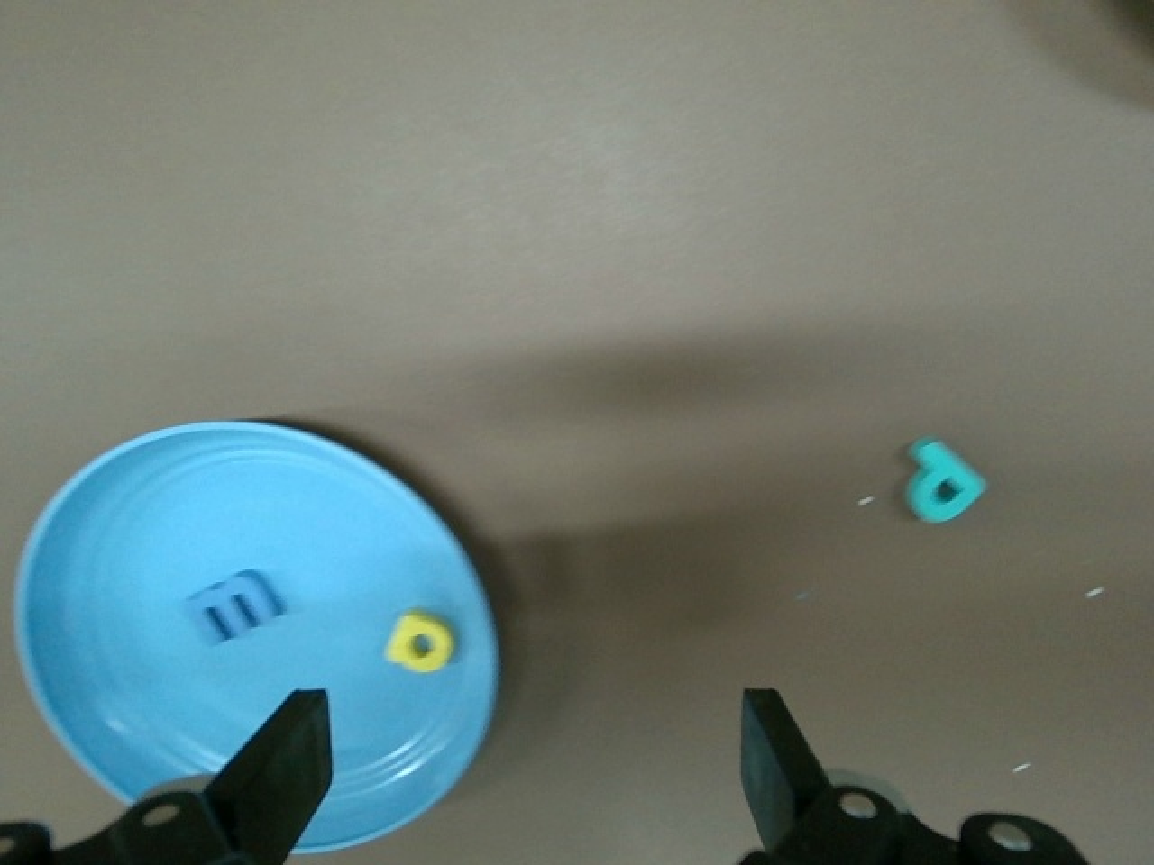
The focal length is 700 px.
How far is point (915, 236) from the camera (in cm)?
26.3
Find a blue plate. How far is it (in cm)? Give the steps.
Position in the image: (109, 543)
Endpoints: (23, 557), (494, 702)
Apparent size = √((494 - 23)² + (702 - 557)²) = 493 px
Physical size ≈ 19.7 cm
Distance = focal length × physical size / apparent size = 700 × 19.7 / 493 = 28.0 cm
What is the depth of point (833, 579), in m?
0.30
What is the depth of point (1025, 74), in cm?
24.9
